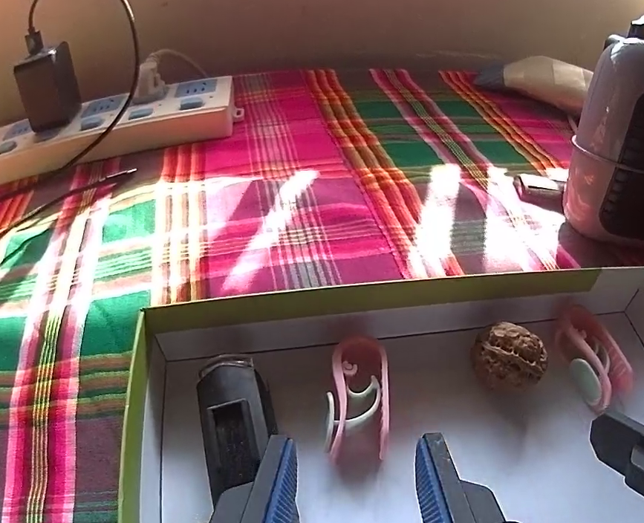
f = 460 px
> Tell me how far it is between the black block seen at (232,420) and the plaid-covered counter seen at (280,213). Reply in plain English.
Between the black block seen at (232,420) and the plaid-covered counter seen at (280,213), the distance is 142 mm.
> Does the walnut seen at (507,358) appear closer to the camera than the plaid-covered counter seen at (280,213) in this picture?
Yep.
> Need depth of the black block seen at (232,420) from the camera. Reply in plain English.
The z-distance from the camera to the black block seen at (232,420) is 146 mm.
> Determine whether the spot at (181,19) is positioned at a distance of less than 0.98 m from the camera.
Yep.
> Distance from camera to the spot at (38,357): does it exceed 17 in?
Nope.
